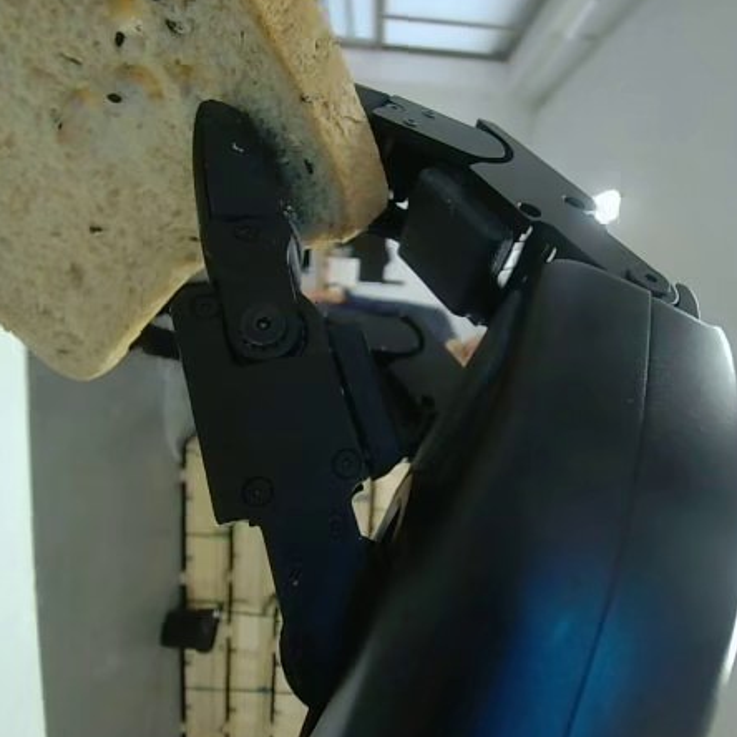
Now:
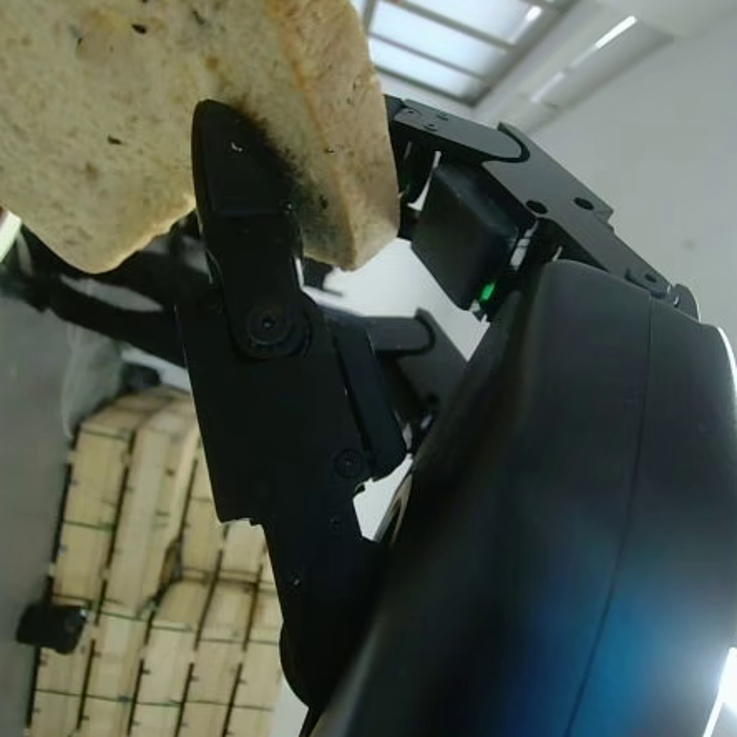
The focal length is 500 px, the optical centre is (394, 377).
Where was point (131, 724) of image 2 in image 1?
[273, 713]
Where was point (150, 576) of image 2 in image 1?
[267, 576]
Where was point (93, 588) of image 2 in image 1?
[221, 591]
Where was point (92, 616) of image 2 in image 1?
[224, 617]
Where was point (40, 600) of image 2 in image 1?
[178, 606]
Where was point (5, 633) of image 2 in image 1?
[150, 639]
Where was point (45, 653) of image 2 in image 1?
[189, 654]
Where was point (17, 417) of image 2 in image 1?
[127, 446]
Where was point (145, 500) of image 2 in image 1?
hidden
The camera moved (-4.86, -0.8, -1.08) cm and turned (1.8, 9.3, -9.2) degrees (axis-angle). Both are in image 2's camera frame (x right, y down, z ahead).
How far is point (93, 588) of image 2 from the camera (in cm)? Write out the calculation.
Same point in image 1: (221, 591)
Lens distortion: small
With the camera's turn undone = (221, 591) rotated by (-1.8, -9.3, 9.2) degrees = (83, 588)
Shift in x = 83 - 93 = -10 px
Pixels from centre = 83 - 394 = -311 px
Depth = (focal length × move right - pixels from centre × move ahead) / shift = (500 × (-4.86) - (-311) × (-1.08)) / (-10) = (-2430 - 335.88) / (-10) = -2765.88 / (-10) = 276.6 cm
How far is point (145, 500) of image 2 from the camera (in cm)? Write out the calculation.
Same point in image 1: hidden, so can't triangulate
Depth ≈ 278.8 cm
